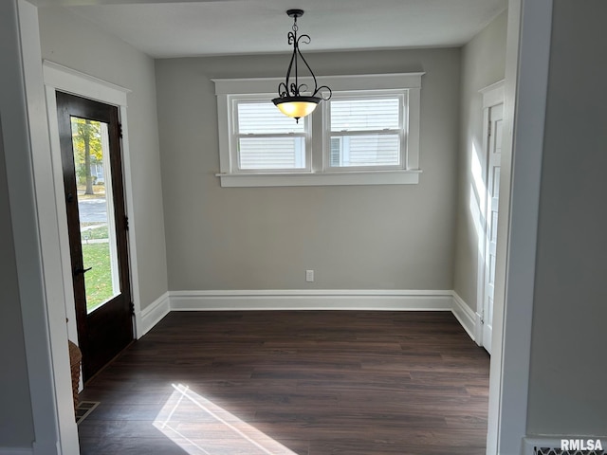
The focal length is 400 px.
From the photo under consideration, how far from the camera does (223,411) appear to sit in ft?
8.70

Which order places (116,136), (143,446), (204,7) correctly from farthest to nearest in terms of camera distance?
(116,136), (204,7), (143,446)

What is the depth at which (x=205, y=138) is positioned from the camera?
4.27 meters

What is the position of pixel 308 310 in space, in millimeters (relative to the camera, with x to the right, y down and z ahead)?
(58, 920, 4465)

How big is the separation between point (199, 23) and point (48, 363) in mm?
2581

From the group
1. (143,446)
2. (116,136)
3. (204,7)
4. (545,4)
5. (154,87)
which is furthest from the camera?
(154,87)

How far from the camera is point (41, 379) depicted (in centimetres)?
200

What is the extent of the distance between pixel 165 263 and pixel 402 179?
2.72 meters

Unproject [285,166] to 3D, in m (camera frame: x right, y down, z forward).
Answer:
(-0.20, -0.65, 4.30)

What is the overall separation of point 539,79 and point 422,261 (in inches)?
111

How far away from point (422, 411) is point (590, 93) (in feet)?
6.69

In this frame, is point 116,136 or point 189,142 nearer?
point 116,136

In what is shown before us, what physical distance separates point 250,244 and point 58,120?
2.22 meters

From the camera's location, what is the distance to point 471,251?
3.78 m

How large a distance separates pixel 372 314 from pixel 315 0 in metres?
3.01

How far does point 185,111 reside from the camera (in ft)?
13.9

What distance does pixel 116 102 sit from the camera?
3.40 metres

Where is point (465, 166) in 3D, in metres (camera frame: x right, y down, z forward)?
(1.57, -0.59, 3.92)

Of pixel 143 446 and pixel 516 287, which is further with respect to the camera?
pixel 143 446

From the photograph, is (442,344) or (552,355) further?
(442,344)

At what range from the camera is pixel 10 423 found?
6.74 feet

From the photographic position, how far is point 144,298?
13.1ft

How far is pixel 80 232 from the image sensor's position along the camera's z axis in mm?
2965
